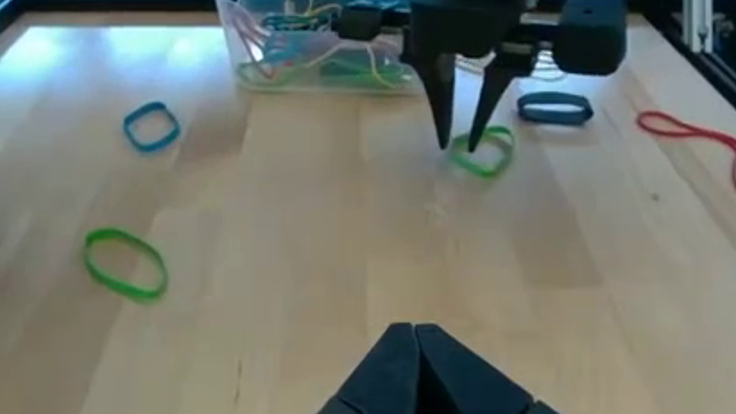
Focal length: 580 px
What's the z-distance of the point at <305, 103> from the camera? Around 51.2 centimetres.
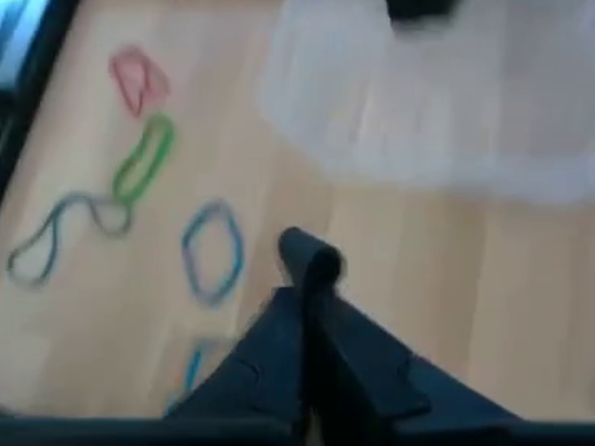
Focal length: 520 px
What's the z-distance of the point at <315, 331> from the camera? Around 8.7 centimetres.
